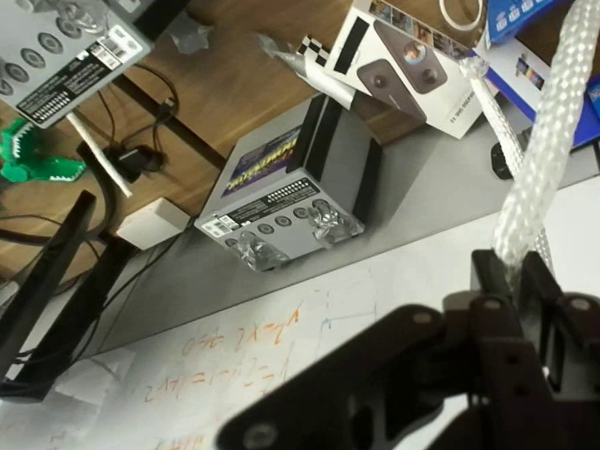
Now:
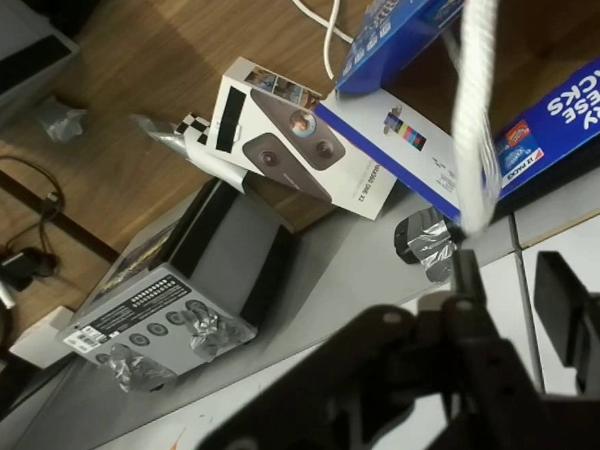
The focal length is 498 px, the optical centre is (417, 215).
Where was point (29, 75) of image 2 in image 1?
out of view
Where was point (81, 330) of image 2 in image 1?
[219, 218]
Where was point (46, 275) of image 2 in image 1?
[153, 170]
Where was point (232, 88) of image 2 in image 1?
[358, 18]
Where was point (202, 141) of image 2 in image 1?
[320, 62]
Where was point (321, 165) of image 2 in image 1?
[423, 90]
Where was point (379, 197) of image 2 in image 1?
[468, 120]
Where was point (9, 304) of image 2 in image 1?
[128, 193]
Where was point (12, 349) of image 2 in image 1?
[117, 231]
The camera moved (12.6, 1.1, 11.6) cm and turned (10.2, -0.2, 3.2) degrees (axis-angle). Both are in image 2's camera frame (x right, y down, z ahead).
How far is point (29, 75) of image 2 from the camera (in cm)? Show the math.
In image 1: out of view, so can't triangulate
Depth: about 53.1 cm
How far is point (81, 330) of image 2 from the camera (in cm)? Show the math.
In image 1: (219, 218)
Lens distortion: small
With the camera's turn undone = (219, 218) rotated by (-10.2, 0.2, -3.2) degrees = (220, 319)
Shift in x = 220 - 81 = 139 px
Pixels from centre = 220 - 417 = -197 px
Depth = (focal length * move right - pixels from centre * move ahead) / shift = (498 * 12.6 - (-197) * 11.6) / 139 = (6274.8 - (-2285.2)) / 139 = 8560 / 139 = 61.6 cm
